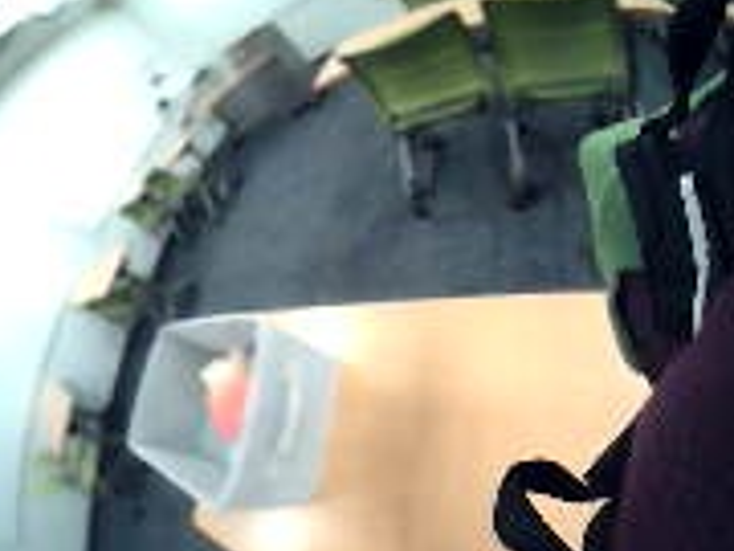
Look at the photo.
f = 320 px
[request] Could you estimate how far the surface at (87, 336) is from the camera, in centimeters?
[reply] The depth is 217.7 cm.
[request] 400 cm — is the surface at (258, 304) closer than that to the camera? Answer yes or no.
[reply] Yes
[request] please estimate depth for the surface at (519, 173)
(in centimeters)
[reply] Roughly 122.2 cm from the viewpoint.
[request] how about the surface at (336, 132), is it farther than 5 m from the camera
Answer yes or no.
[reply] No
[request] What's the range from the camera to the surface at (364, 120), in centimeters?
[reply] Its depth is about 226.6 cm.
